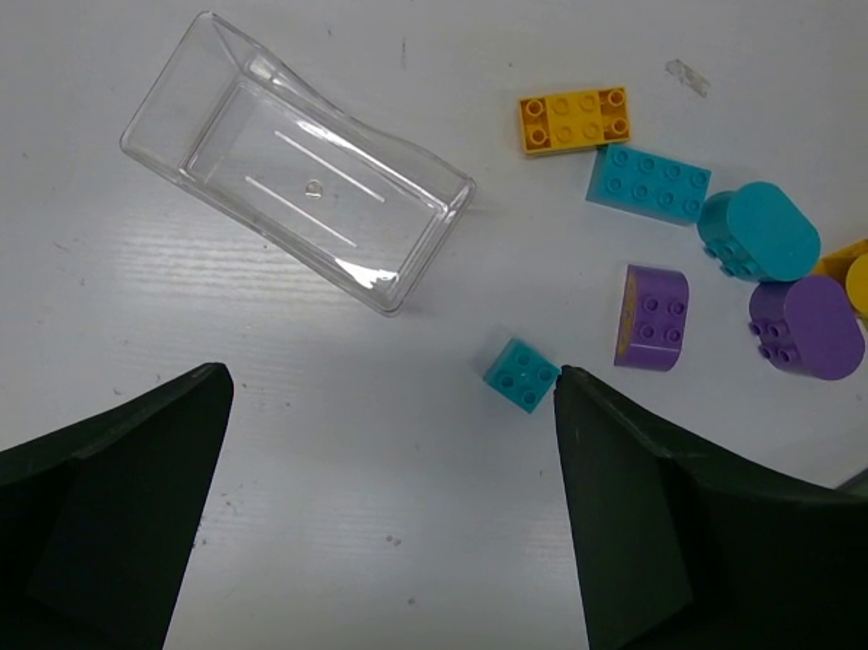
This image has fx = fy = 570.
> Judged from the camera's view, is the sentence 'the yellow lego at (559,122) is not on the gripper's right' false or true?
false
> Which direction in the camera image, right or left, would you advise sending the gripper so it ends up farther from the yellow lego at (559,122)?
left
